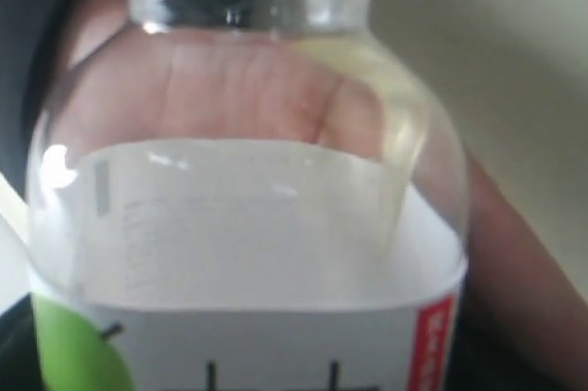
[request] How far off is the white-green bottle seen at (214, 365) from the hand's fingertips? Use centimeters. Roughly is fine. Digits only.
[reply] 4
